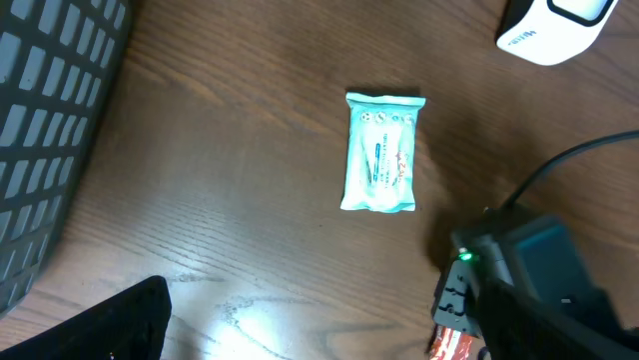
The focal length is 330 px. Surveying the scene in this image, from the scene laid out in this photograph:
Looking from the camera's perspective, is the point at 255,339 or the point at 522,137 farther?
the point at 522,137

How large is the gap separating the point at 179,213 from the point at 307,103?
0.184 meters

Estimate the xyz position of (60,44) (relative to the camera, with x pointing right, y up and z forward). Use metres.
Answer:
(-0.171, 0.089, 0.210)

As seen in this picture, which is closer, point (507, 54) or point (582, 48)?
point (582, 48)

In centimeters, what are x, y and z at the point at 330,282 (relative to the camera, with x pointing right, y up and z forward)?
(1.1, -12.1, 38.5)

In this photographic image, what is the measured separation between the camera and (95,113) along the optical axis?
311 millimetres

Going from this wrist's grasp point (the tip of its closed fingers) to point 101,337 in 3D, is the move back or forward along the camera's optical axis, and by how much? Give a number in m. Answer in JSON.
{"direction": "back", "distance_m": 0.025}

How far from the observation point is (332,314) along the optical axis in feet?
1.275

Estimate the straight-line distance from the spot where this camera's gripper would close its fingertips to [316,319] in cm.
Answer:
31.8

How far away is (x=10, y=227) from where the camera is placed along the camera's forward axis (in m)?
0.232

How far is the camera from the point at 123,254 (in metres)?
0.341

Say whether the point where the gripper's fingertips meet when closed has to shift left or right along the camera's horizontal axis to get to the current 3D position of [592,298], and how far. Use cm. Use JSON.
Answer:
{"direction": "right", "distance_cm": 15.7}

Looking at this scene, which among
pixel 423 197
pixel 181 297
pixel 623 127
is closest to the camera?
pixel 181 297

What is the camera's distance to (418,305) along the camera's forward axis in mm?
408

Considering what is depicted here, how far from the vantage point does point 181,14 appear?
0.335m

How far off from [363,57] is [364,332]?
329mm

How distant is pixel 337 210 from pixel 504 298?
0.979 ft

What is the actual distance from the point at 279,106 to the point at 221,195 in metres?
0.117

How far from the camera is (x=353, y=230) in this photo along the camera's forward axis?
1.266ft

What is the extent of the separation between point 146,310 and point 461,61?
0.421 meters

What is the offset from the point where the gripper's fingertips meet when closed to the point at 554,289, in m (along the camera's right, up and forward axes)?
(0.133, -0.028, 0.087)

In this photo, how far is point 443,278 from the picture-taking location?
312 millimetres

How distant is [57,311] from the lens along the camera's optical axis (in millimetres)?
333

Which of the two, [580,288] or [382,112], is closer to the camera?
[580,288]

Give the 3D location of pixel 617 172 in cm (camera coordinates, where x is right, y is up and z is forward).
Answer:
(41.7, 1.1, 45.1)

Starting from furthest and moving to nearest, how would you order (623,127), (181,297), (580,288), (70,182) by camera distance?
(623,127)
(181,297)
(70,182)
(580,288)

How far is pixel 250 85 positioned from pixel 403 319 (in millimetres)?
336
